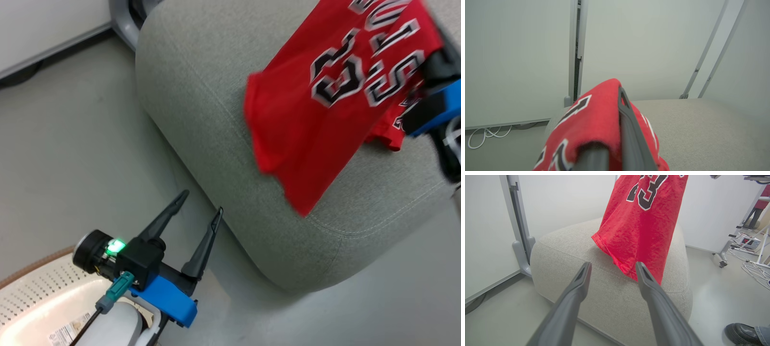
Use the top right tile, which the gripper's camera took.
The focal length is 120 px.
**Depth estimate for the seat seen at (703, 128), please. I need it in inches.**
18.3 inches

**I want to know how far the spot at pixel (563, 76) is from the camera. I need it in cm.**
66.3 centimetres

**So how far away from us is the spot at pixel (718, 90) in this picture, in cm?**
94.0 centimetres

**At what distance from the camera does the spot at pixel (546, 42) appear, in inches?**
21.7 inches

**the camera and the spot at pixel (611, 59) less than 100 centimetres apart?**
Yes

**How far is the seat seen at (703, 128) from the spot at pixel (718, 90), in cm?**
70.1 centimetres

